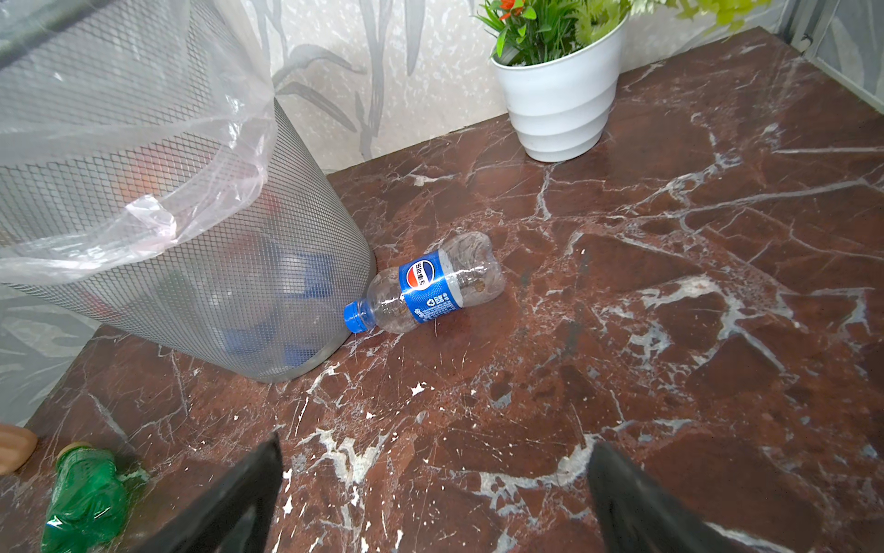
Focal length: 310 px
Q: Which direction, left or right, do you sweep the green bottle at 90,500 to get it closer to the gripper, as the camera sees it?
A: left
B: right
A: B
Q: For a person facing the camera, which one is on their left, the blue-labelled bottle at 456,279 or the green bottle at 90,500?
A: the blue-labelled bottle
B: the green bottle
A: A
